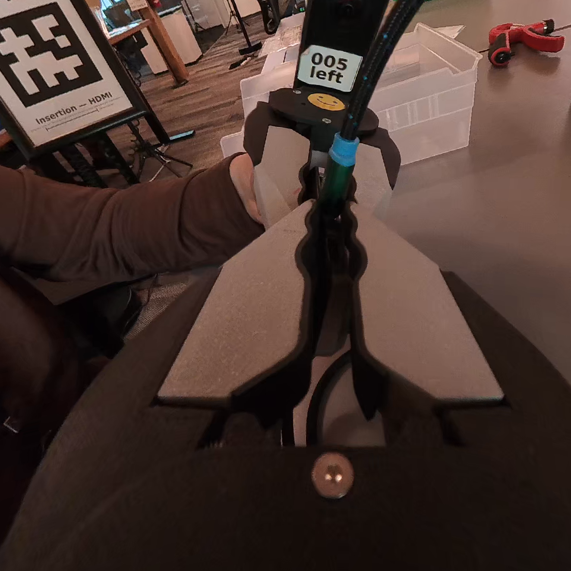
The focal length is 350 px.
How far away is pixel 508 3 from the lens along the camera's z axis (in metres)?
0.663

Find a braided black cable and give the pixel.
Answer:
(401, 1)

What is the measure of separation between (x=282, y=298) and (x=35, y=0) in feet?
2.978

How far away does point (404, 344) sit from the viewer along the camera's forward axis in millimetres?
74

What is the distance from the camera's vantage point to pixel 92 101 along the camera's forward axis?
0.721 m

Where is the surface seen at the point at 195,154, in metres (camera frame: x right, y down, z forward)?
(-0.691, -1.065, 2.735)

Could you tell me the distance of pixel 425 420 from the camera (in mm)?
61

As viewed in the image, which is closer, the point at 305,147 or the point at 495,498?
the point at 495,498

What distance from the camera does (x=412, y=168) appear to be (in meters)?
0.381

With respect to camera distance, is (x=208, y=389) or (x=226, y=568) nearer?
(x=226, y=568)

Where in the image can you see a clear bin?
(433, 90)

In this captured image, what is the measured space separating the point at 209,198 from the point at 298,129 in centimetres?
15.4

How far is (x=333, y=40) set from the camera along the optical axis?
0.637ft

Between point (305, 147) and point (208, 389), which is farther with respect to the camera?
point (305, 147)

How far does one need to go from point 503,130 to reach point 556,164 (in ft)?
0.306

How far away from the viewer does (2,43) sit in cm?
66.1

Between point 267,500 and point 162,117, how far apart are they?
14.447ft

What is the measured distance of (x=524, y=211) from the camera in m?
0.282

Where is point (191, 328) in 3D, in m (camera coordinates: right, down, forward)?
(-0.020, 0.008, 0.083)
